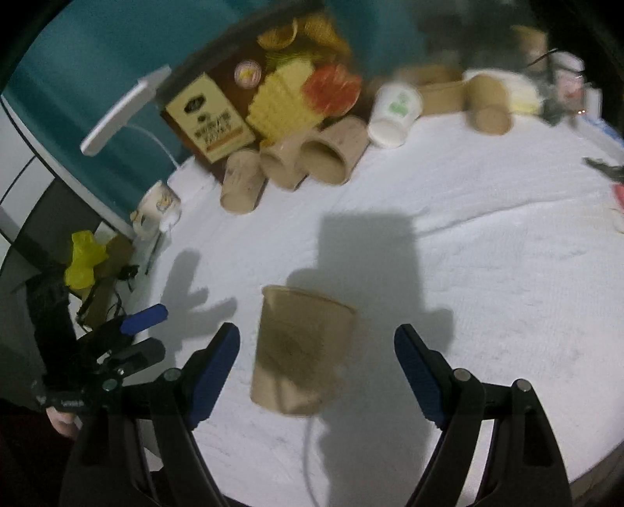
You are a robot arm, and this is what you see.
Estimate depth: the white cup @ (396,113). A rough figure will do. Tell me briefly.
The white cup @ (396,113) is at a depth of 26 cm.
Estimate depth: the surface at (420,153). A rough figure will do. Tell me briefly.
The surface at (420,153) is at a depth of 27 cm.
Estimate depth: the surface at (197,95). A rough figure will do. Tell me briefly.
The surface at (197,95) is at a depth of 28 cm.
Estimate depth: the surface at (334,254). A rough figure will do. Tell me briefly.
The surface at (334,254) is at a depth of 25 cm.
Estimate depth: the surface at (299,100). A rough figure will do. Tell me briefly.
The surface at (299,100) is at a depth of 30 cm.
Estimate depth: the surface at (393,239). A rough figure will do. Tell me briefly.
The surface at (393,239) is at a depth of 23 cm.
